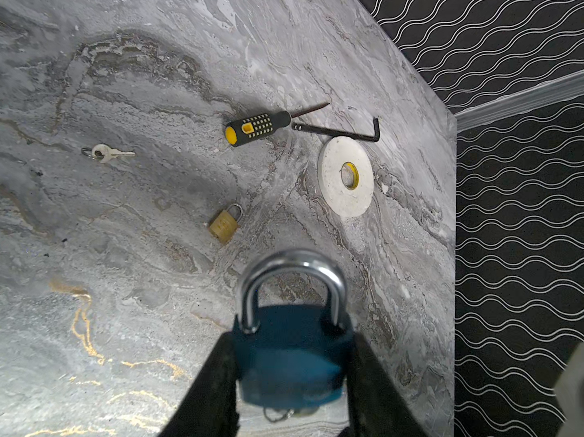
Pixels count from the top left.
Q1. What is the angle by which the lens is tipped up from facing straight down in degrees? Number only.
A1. 38

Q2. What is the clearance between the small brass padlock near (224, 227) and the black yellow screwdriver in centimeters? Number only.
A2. 5.9

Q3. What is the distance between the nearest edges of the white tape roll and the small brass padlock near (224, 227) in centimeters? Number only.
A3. 13.6

